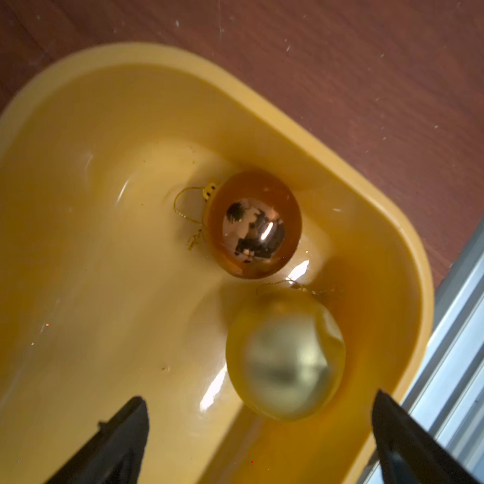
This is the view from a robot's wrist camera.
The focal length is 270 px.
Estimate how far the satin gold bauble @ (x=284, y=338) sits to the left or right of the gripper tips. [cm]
Should be 1.0 cm to the right.

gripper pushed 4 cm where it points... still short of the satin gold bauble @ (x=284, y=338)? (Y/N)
N

